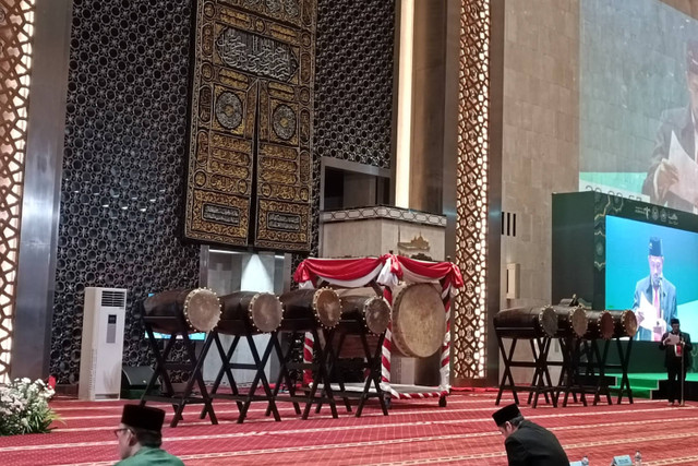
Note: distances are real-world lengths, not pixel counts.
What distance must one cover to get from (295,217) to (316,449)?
5.76 metres

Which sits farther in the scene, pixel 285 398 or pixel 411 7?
pixel 411 7

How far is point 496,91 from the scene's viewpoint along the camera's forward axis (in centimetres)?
1381

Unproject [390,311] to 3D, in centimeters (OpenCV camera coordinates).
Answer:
(39, 72, 892)

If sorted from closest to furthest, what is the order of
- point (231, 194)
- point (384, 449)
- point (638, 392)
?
point (384, 449) < point (231, 194) < point (638, 392)

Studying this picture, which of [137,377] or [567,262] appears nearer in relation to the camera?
[137,377]

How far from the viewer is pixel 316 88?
469 inches

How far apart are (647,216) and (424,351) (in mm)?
6664

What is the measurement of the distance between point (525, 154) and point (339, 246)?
4.14 m

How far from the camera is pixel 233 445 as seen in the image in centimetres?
587

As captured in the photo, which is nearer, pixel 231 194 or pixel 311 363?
pixel 311 363

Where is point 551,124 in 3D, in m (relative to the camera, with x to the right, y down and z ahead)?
(3.10, -1.65, 14.83)

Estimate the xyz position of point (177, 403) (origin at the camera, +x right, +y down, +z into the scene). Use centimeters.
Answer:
(-125, 124, 704)

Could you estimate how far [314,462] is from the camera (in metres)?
5.27

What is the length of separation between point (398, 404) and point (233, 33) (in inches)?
177

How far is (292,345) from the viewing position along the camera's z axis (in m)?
8.97

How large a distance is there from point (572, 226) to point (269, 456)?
9581 mm

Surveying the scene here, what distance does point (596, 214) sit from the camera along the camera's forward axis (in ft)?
45.3

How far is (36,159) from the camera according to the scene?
29.7 ft

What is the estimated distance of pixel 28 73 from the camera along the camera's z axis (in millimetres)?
9133

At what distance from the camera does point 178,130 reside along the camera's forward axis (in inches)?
409

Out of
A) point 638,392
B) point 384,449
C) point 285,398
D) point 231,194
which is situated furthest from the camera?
point 638,392

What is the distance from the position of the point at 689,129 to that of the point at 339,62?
9185 mm
